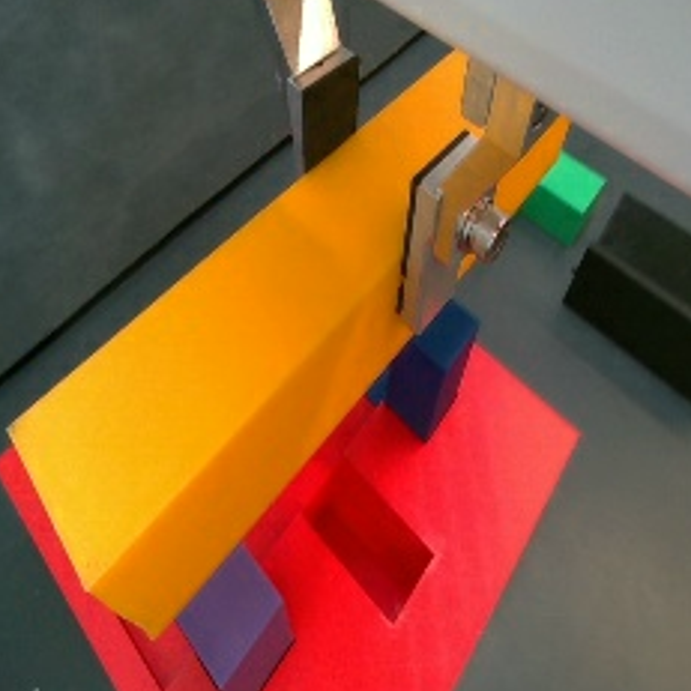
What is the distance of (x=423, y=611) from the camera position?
0.22 metres

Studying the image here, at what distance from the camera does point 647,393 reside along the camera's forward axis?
344 mm

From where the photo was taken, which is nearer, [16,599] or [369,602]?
[369,602]

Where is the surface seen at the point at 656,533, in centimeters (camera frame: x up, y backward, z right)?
(-9.0, -29.7, 19.8)

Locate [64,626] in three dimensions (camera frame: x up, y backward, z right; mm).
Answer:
(-121, -264, -161)

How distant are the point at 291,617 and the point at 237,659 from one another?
6.3 cm

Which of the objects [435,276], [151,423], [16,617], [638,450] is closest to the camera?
[151,423]

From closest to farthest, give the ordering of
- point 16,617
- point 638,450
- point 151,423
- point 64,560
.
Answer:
point 151,423, point 64,560, point 16,617, point 638,450

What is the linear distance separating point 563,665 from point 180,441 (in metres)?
0.26

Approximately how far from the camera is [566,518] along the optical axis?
0.985 feet

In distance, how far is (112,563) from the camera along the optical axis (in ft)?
0.28

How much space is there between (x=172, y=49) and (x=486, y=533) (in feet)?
1.22

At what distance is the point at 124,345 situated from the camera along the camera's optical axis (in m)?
0.11

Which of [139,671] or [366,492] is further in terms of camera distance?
[366,492]

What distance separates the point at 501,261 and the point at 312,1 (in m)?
0.31

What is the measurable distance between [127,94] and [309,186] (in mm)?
311

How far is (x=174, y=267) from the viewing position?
0.39 meters

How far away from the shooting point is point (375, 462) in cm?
25.6

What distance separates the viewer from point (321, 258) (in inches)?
4.84

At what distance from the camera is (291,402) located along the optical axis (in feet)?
0.37

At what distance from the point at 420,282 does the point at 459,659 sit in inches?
6.11

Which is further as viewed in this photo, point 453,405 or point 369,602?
point 453,405

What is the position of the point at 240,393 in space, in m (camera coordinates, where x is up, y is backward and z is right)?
(-0.008, -0.103, -0.023)
